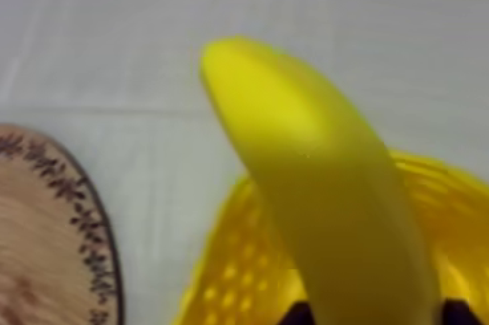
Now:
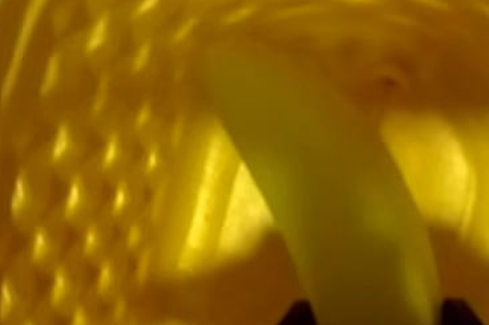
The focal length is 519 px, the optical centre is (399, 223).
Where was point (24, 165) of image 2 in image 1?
[215, 278]
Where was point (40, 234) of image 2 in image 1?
[212, 314]
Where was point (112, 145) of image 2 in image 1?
[248, 274]
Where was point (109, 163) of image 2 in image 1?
[245, 284]
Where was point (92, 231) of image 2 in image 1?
[231, 318]
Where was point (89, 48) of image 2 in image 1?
[248, 225]
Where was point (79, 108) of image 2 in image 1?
[239, 254]
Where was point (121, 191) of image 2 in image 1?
[247, 300]
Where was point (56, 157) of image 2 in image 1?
[226, 277]
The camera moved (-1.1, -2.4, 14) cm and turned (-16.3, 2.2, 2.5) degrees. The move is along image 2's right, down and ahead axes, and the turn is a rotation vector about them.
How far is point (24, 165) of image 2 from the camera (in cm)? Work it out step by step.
Match in image 1: (215, 278)
Lens distortion: too large to triangulate
Depth by eye ≈ 10.0 cm
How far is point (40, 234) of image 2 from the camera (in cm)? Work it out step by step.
Match in image 1: (212, 314)
Lens distortion: too large to triangulate
Depth by eye ≈ 11.2 cm
